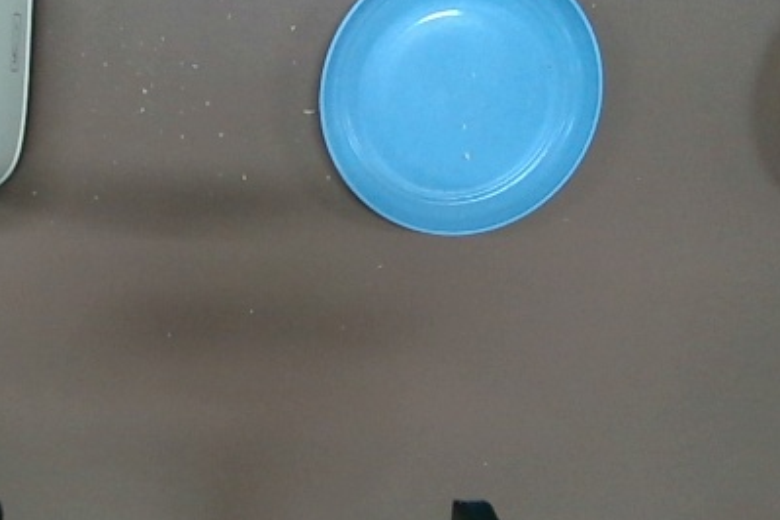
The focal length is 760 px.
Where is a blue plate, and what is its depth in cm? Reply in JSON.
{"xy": [460, 90], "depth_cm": 54.7}
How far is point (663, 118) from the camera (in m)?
0.558
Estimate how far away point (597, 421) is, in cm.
63.1
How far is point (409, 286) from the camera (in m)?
0.596
